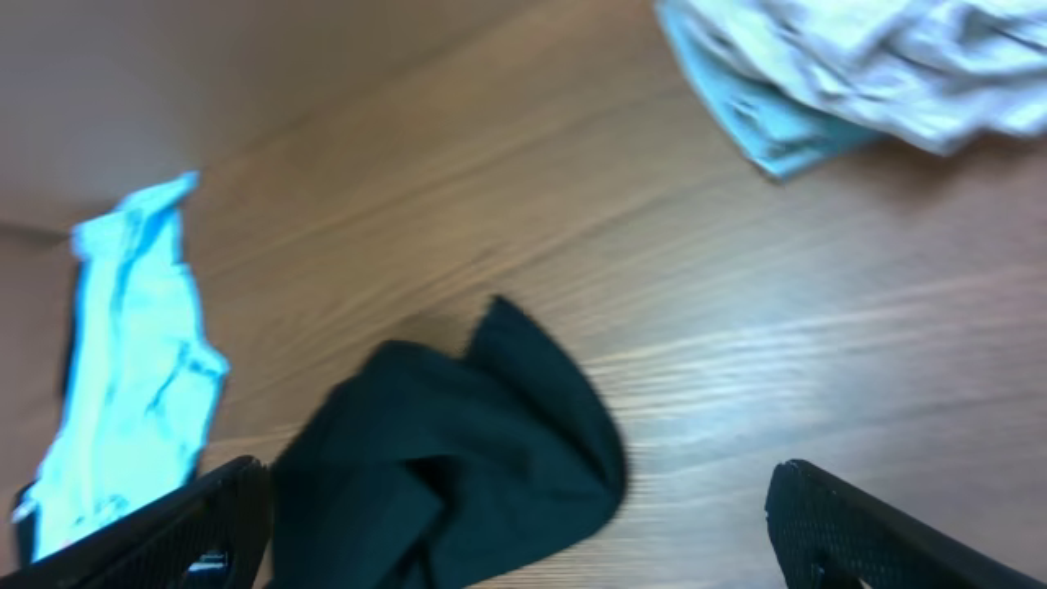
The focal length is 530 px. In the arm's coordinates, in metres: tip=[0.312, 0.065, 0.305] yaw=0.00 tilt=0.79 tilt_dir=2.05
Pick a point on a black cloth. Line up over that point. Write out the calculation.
Black cloth: at (449, 473)
Where the gripper would land: (708, 445)
Gap right in the image ≈ -0.208 m
Gap up in the image ≈ -0.026 m
Image right, in the arm's axes = (cos(yaw), sin(yaw)) = (cos(0.00), sin(0.00)) = (1.000, 0.000)
Image up, in the arm's axes = (-sin(yaw), cos(yaw)) = (0.000, 1.000)
Move = gap right * image right + gap up * image up = -0.208 * (1.000, 0.000) + (-0.026) * (0.000, 1.000) = (-0.208, -0.026) m
Goal = tip + move = (0.312, 0.065) + (-0.208, -0.026) = (0.104, 0.039) m
Length of the move = sqrt((-0.208)^2 + (-0.026)^2) = 0.210 m
Lined up before moving (within 0.02 m)? 0.210 >= 0.02, so no
